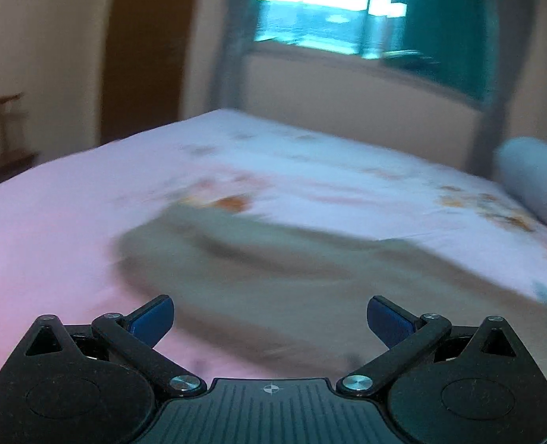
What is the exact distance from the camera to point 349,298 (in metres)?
0.282

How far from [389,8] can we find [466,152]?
1047mm

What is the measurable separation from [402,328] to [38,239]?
38.4 centimetres

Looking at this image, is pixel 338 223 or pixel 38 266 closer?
pixel 38 266

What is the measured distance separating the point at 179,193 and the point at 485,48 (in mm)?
2108

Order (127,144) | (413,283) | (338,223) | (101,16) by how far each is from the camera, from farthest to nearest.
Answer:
(101,16) > (127,144) > (338,223) > (413,283)

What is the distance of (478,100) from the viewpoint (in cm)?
143.7

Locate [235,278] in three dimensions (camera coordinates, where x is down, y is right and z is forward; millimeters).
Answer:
(56, -37, 283)

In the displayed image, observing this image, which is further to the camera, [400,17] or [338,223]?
[400,17]

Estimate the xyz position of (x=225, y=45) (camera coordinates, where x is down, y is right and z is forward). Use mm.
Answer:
(-1022, -275, 1464)

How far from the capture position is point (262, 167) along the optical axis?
652 millimetres

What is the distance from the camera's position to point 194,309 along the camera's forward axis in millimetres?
233

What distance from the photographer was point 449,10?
1.299m

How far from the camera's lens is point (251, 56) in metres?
1.600

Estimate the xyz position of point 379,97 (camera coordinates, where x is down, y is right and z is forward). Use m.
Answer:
(-0.739, 0.626, 1.550)

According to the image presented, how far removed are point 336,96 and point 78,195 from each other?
1.545m

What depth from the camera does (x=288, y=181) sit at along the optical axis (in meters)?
0.599

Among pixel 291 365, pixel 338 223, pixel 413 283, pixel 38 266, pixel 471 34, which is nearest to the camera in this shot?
pixel 291 365

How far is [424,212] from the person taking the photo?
581mm

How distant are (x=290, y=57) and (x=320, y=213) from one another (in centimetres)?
144.8

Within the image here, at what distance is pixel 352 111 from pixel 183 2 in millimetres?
1327

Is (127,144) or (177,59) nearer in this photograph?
(127,144)

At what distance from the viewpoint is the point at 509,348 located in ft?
0.203
